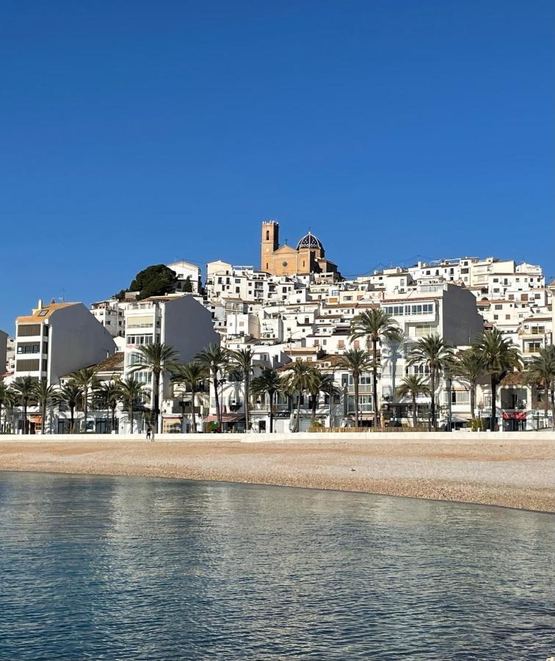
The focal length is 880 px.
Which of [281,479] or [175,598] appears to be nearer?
[175,598]

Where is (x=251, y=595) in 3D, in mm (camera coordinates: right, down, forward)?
(-661, 6712, 22234)

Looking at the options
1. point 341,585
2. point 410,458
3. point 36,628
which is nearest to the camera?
point 36,628

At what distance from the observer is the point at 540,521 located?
34.0 metres

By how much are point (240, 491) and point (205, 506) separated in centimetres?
703

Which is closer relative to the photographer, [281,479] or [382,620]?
[382,620]

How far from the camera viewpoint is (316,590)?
2280 centimetres

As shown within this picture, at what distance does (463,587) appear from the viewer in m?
23.0

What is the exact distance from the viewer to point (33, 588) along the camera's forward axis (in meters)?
23.0

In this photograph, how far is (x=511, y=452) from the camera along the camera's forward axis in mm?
61406

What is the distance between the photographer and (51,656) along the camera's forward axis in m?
17.4

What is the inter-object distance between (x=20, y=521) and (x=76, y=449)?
45441 mm

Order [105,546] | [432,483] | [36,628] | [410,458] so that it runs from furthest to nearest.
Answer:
[410,458] → [432,483] → [105,546] → [36,628]

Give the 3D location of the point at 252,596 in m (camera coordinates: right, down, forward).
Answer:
(-0.64, 6.71, 22.09)

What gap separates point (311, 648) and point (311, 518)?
17376mm

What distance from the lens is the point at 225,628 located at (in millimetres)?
19328

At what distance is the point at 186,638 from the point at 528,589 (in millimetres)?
9356

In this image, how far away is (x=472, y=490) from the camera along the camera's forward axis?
42875mm

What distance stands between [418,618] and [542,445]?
46168 millimetres

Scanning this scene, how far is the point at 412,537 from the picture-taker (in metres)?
30.3

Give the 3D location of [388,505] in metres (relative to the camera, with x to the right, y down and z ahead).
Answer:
(5.00, 7.87, 39.41)

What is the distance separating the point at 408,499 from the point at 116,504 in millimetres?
13899

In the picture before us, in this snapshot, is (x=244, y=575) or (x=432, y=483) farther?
(x=432, y=483)
